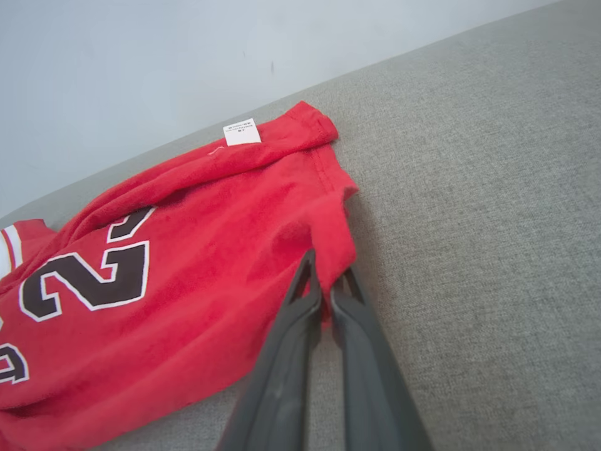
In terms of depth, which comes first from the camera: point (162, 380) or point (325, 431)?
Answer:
Point (325, 431)
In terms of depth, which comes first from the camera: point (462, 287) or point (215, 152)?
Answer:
Point (462, 287)
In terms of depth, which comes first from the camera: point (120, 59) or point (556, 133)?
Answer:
Point (556, 133)
